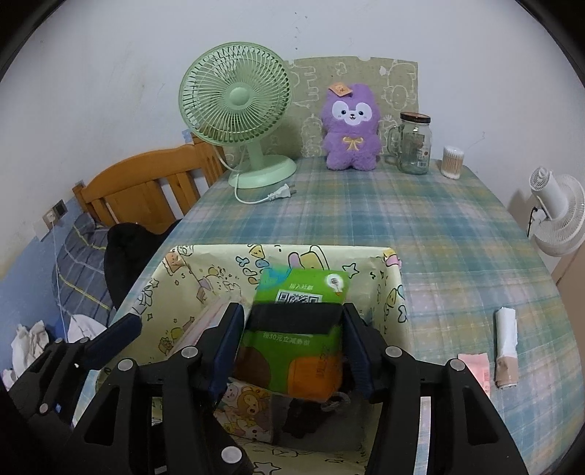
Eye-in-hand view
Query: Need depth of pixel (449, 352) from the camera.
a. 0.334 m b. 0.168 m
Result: b. 0.168 m
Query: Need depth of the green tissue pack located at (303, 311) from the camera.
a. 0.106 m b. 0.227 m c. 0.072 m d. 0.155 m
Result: a. 0.106 m
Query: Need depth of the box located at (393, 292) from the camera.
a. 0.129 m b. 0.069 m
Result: a. 0.129 m
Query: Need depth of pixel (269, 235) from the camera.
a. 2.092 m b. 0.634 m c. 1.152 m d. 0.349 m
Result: d. 0.349 m
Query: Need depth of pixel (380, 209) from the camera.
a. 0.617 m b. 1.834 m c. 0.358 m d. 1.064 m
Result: c. 0.358 m
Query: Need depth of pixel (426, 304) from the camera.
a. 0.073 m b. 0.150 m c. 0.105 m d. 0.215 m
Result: d. 0.215 m
